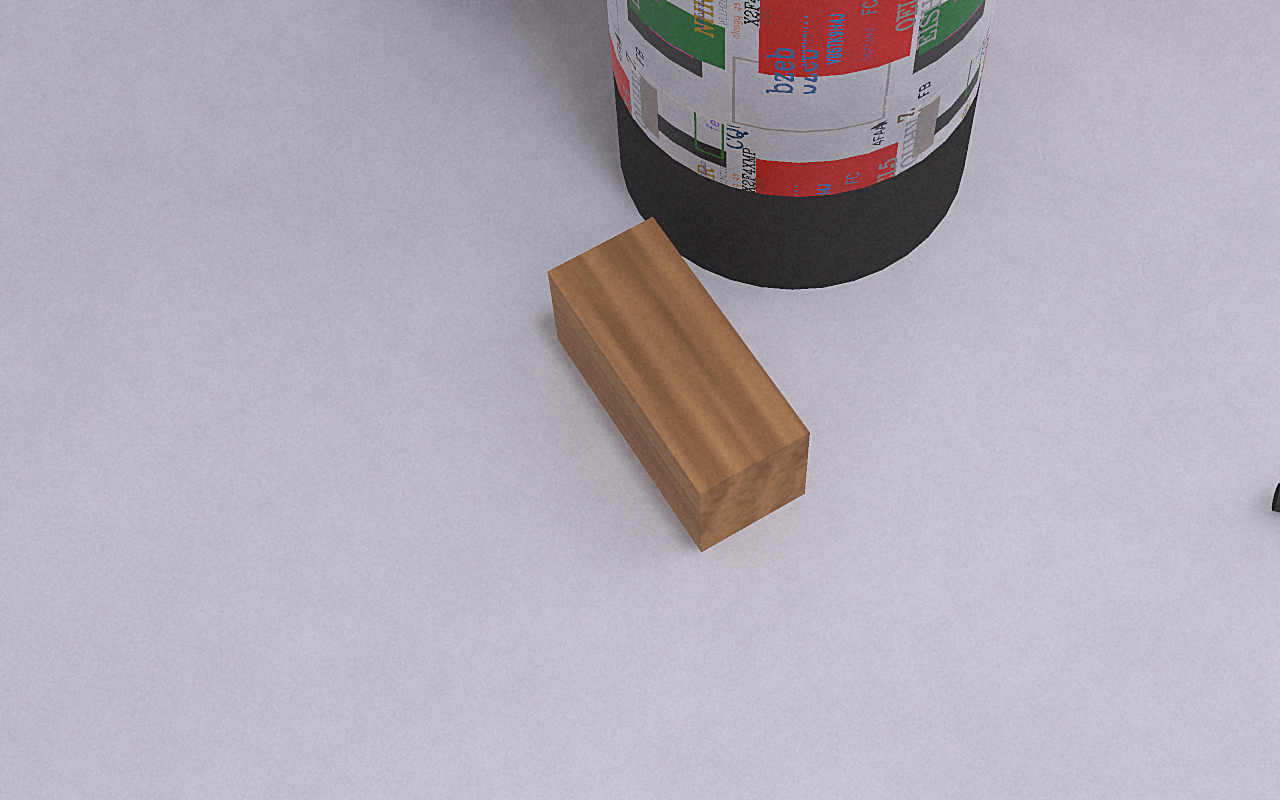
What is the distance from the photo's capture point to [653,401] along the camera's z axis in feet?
1.391

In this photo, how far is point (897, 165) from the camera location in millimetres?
435

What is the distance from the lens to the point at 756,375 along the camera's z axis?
0.426 m

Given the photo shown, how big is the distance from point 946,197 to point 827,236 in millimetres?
38

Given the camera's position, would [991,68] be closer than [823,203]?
No

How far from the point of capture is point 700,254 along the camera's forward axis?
47.1cm

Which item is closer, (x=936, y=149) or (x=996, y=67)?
(x=936, y=149)

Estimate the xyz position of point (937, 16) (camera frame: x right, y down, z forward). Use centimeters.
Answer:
(6.1, -7.8, 39.5)

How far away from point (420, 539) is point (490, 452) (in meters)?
0.027

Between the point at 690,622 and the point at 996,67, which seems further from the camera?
the point at 996,67

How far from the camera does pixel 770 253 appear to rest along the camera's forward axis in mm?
459

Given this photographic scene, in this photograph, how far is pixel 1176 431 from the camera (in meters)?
0.450

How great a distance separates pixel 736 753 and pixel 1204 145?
19.9 centimetres

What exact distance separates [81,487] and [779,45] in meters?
0.194

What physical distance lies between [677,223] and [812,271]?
0.034 metres

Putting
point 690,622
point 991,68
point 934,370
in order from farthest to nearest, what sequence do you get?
point 991,68, point 934,370, point 690,622

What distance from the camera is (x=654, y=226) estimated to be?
1.462ft

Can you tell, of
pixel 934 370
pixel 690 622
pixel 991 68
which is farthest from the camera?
pixel 991 68

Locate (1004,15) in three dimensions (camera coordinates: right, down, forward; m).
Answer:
(0.096, -0.101, 0.510)

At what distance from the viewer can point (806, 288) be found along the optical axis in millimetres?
472

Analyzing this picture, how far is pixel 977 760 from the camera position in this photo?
0.414m

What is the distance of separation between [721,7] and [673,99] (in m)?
0.040

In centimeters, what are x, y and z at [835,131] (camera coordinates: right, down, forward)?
(4.2, -5.8, 41.6)
